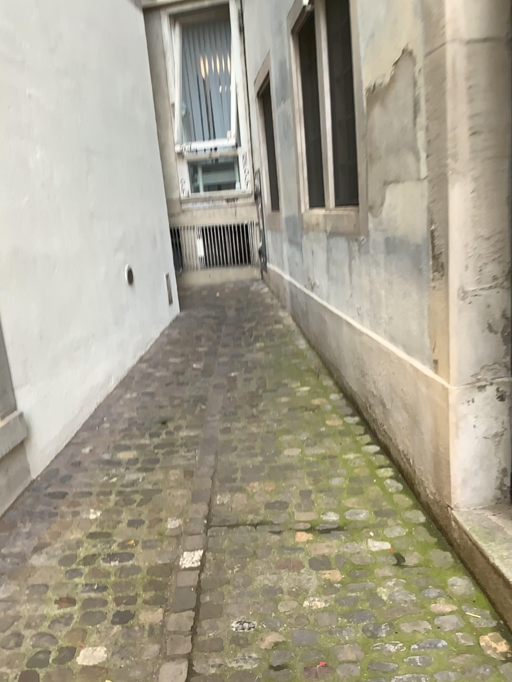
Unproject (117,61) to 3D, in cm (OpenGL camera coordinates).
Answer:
(-113, 224, -466)

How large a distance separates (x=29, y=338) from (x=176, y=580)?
4.83ft

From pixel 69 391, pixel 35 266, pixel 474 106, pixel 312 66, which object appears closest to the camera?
pixel 474 106

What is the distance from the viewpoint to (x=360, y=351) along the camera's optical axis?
3092 millimetres

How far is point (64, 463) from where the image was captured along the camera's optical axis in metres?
2.94

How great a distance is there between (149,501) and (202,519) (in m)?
0.30

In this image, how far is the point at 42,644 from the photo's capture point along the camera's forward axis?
184 cm

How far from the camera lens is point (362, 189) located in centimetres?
285

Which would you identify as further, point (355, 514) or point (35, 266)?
point (35, 266)

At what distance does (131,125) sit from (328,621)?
4.33 meters

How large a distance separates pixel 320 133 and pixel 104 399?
2316mm

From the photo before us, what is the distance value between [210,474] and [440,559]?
1139 millimetres

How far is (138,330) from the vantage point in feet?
15.3

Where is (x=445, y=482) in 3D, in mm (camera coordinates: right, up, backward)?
(720, -562, -2141)

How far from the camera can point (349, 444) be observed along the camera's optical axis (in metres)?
2.92

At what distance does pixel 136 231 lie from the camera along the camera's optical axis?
15.8 ft

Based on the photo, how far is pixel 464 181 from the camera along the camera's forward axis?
1.85 m

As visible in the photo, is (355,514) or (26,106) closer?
(355,514)

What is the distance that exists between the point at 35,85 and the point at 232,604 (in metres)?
2.80

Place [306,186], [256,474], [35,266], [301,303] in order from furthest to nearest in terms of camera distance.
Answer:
1. [301,303]
2. [306,186]
3. [35,266]
4. [256,474]

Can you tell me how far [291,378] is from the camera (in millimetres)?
3865

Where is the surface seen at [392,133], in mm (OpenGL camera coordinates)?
(557, 814, -2301)

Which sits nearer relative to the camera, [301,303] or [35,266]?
[35,266]
